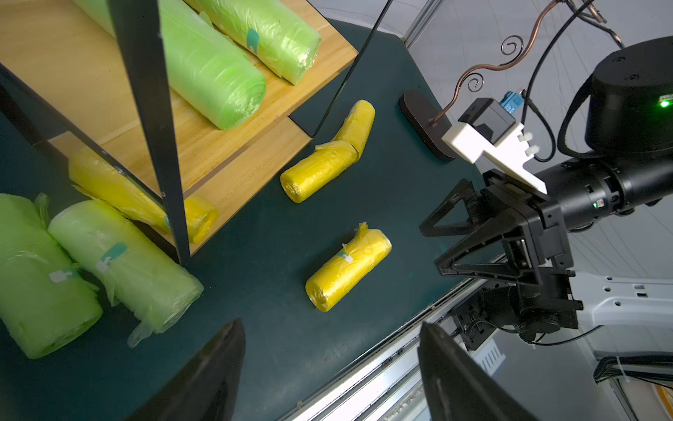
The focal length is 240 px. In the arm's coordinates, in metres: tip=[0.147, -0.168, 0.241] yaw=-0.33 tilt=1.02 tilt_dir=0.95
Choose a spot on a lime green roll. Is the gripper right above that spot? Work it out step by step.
Lime green roll: at (143, 279)
Going straight down, the gripper lands at: (250, 335)
Error right in the image ≈ -0.110 m
Error up in the image ≈ 0.044 m
Image right, in the arm's axes = (cos(yaw), sin(yaw)) = (cos(-0.33), sin(-0.33)) = (0.946, -0.324)
Image up, in the arm's axes = (-sin(yaw), cos(yaw)) = (0.324, 0.946)
Move = error right × image right + error up × image up = -0.110 × (0.946, -0.324) + 0.044 × (0.324, 0.946) = (-0.090, 0.077) m
Goal = tip + move = (0.147, -0.168) + (-0.090, 0.077) = (0.057, -0.091) m
Distance to move = √((-0.090)² + 0.077²) = 0.118 m
Lined up (within 0.02 m)? 0.118 ≥ 0.02, so no
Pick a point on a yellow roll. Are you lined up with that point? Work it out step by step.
Yellow roll: at (361, 255)
Going straight down, the gripper lands at: (250, 335)
Error right in the image ≈ 0.132 m
Error up in the image ≈ 0.095 m
Image right, in the arm's axes = (cos(yaw), sin(yaw)) = (cos(-0.33), sin(-0.33)) = (0.946, -0.324)
Image up, in the arm's axes = (-sin(yaw), cos(yaw)) = (0.324, 0.946)
Move = error right × image right + error up × image up = 0.132 × (0.946, -0.324) + 0.095 × (0.324, 0.946) = (0.156, 0.047) m
Goal = tip + move = (0.147, -0.168) + (0.156, 0.047) = (0.303, -0.121) m
Distance to move = √(0.156² + 0.047²) = 0.163 m
Lined up (within 0.02 m)? 0.163 ≥ 0.02, so no
